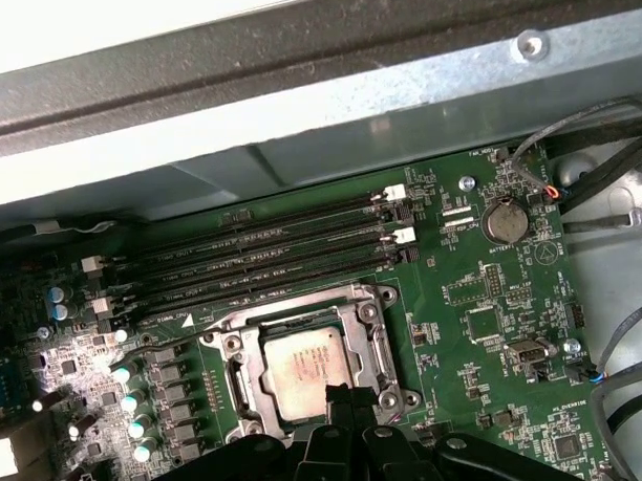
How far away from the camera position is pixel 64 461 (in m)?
0.213

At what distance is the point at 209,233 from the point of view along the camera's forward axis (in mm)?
211

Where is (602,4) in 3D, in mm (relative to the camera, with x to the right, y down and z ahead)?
(42, -36, 62)

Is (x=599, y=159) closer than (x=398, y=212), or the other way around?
(x=398, y=212)

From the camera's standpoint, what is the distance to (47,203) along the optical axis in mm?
144

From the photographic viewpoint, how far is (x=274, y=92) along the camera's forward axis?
2.46 inches

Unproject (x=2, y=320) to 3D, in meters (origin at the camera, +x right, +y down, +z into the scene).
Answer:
(-0.164, 0.041, 0.212)

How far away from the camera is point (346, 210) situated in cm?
20.8

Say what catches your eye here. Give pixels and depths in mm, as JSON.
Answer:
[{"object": "socket", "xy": [308, 365], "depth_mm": 205}]

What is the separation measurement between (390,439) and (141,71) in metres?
0.101

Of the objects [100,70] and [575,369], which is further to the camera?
[575,369]

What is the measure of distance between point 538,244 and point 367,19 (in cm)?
18.7

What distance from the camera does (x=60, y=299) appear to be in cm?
20.4

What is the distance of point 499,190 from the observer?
0.211 m

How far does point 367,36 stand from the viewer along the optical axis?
61mm

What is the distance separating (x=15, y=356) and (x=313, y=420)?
0.157 m

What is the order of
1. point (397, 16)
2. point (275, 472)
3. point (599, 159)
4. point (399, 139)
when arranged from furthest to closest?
point (599, 159), point (399, 139), point (275, 472), point (397, 16)

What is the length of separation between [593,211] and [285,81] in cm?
22.7
